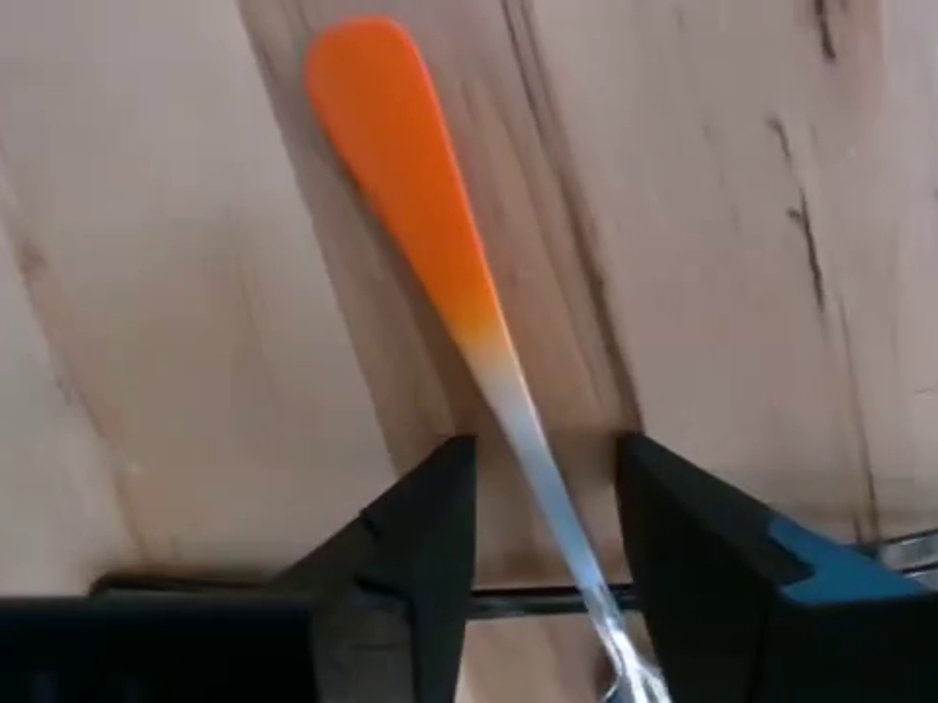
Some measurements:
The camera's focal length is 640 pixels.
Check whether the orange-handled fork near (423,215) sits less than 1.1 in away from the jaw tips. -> no
